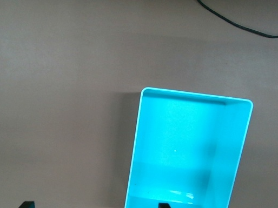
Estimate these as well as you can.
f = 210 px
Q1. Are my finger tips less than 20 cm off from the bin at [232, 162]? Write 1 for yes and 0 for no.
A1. 0

